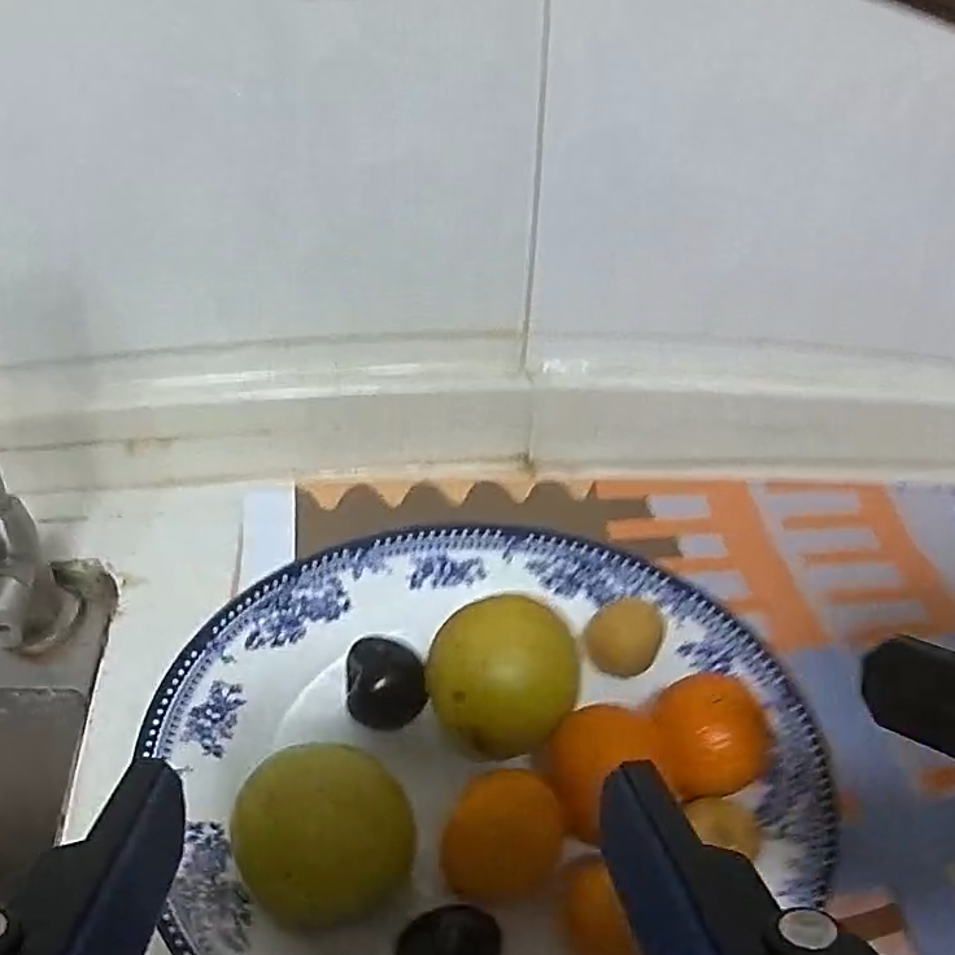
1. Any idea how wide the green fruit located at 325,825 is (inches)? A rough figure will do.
2
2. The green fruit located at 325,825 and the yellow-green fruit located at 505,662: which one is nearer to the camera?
green fruit
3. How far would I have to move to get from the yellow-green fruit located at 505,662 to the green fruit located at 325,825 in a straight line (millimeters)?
71
